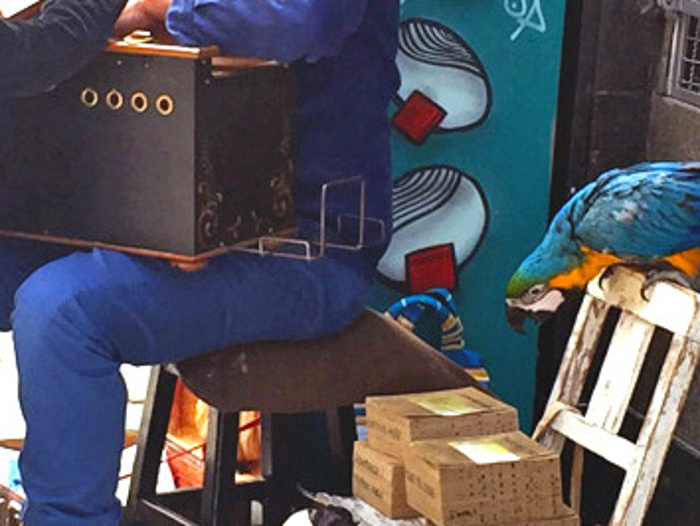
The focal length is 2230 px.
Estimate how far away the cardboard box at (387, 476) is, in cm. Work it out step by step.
Opposite edges: (366, 442), (385, 516)
True size ≈ 12.8 cm
Size in pixels = √((385 - 366)² + (516 - 442)²) = 76 px
Distance from the camera = focal length · true size / size in pixels = 2230 · 12.8 / 76 = 375.6 cm
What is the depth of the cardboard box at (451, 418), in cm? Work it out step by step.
Opposite edges: (365, 429), (516, 412)
True size ≈ 25.9 cm
Size in pixels = √((516 - 365)² + (429 - 412)²) = 152 px
Distance from the camera = focal length · true size / size in pixels = 2230 · 25.9 / 152 = 380.0 cm
